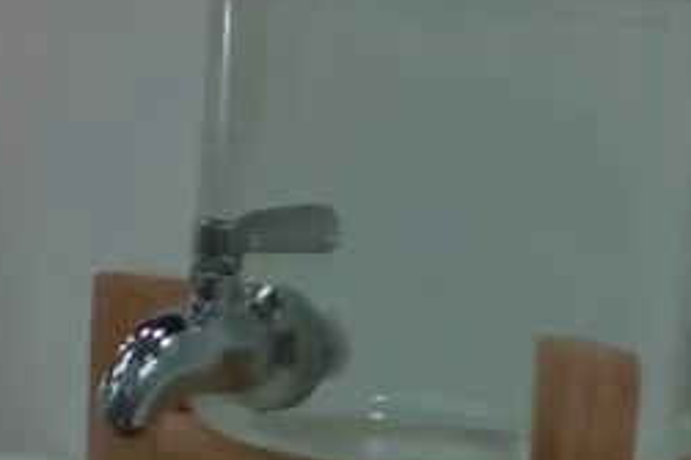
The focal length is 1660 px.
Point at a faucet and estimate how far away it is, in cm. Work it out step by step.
Location: (221, 334)
Opposite edges: (204, 221), (232, 395)
Size in pixels = sqrt((232 - 204)**2 + (395 - 221)**2) = 176 px
True size ~ 4.5 cm
Distance from the camera = focal length * true size / size in pixels = 1660 * 4.5 / 176 = 42.4 cm
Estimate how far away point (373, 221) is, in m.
0.43
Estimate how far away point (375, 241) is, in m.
0.43
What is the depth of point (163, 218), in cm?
86.1
